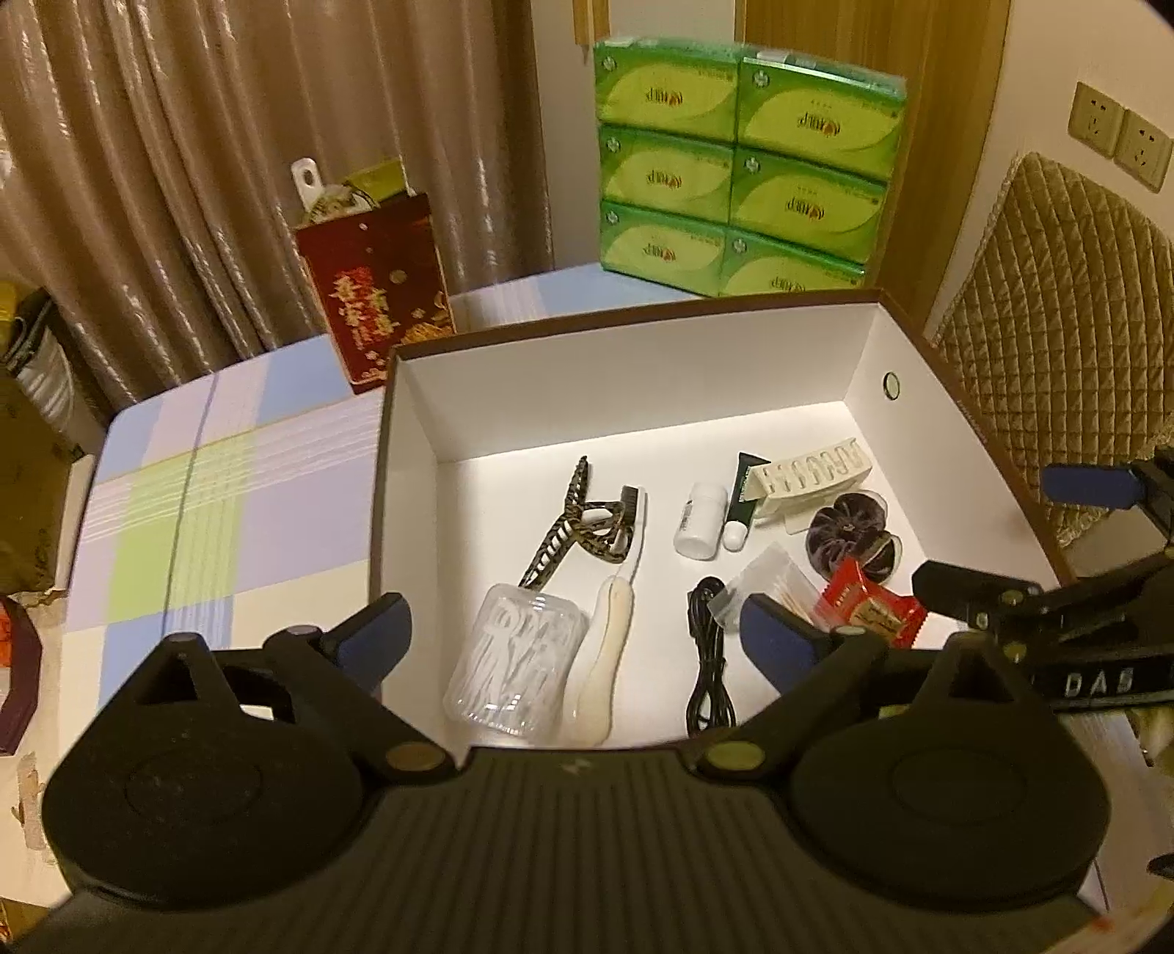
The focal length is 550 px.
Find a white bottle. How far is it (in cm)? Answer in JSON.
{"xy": [703, 518], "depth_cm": 37.1}
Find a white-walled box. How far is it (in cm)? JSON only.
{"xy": [658, 392], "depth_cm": 41.3}
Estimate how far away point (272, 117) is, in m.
0.988
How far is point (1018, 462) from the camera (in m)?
0.703
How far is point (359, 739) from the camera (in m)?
0.063
